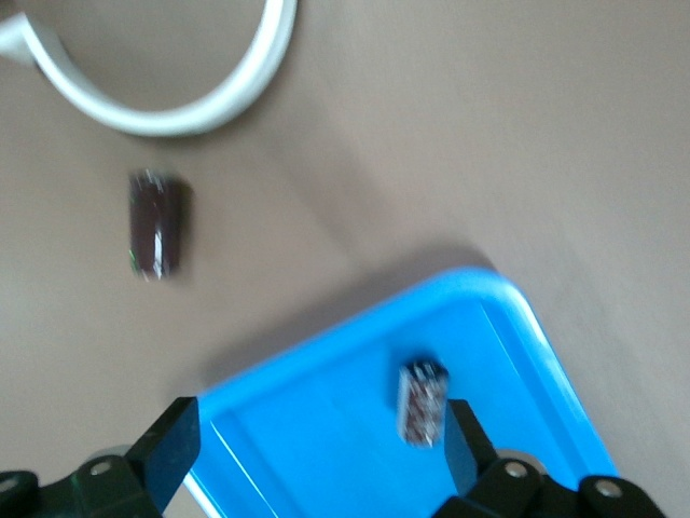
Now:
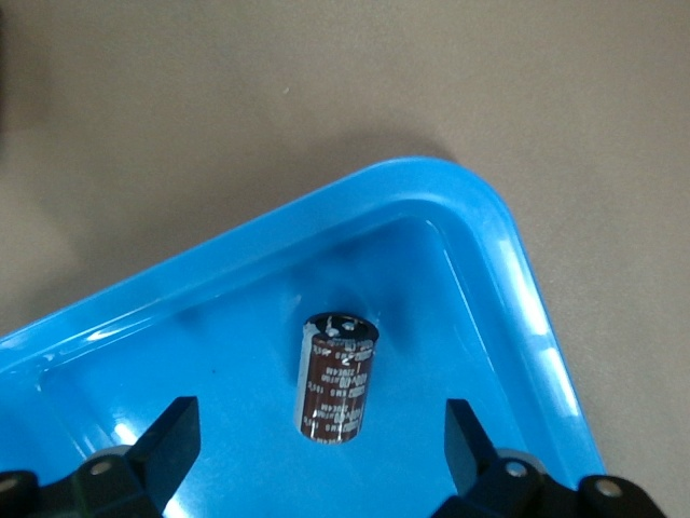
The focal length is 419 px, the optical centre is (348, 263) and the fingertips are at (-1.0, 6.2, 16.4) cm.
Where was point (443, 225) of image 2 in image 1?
[485, 303]
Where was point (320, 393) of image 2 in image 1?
[415, 412]
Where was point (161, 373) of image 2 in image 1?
[300, 409]
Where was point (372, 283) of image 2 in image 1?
[442, 341]
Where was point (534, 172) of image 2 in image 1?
[538, 261]
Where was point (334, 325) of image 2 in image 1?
[419, 368]
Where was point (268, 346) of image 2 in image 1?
[376, 385]
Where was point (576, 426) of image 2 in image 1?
[586, 429]
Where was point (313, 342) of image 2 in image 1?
[407, 380]
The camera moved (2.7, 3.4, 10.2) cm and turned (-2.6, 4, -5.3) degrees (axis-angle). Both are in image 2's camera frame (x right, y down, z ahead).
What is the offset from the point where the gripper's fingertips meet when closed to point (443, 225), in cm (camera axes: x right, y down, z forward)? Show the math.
In image 1: (485, 303)
Lens distortion: small
With the camera's turn undone = (485, 303) rotated by (2.6, -4, 5.3) degrees = (450, 294)
Parallax in y = 294 - 225 = 69 px
Pixels from centre = 294 - 263 = 31 px
Depth = (focal length × move down - pixels from centre × move ahead) / parallax = (419 × 3.4 - 31 × 10.2) / 69 = (1424.6 - 316.2) / 69 = 1108.4 / 69 = 16.1 cm
Right of the camera = (x - centre x) × depth / focal length = (443 - 348) × 16.1 / 419 = 3.7 cm
Down from the camera = (y - centre y) × depth / focal length = (225 - 263) × 16.1 / 419 = -1.5 cm
Offset = (right, down, depth) - fingertips = (3.7, -1.5, 16.1) - (-1.0, 6.2, 16.4) = (4.7, -7.7, -0.3) cm
Between the fingers? no
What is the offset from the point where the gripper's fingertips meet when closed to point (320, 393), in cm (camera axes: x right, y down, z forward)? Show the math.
In image 1: (415, 412)
Lens distortion: small
With the camera's turn undone = (415, 412) rotated by (2.6, -4, 5.3) degrees = (372, 394)
Parallax in x = 372 - 320 = 52 px
Pixels from centre = 372 - 348 = 24 px
Depth = (focal length × move right - pixels from centre × move ahead) / parallax = (419 × 2.7 - 24 × 10.2) / 52 = (1131.3 - 244.8) / 52 = 886.5 / 52 = 17.0 cm
Right of the camera = (x - centre x) × depth / focal length = (320 - 348) × 17.0 / 419 = -1.1 cm
Down from the camera = (y - centre y) × depth / focal length = (393 - 263) × 17.0 / 419 = 5.3 cm
Offset = (right, down, depth) - fingertips = (-1.1, 5.3, 17.0) - (-1.0, 6.2, 16.4) = (-0.1, -0.9, 0.6) cm
Between the fingers? maybe
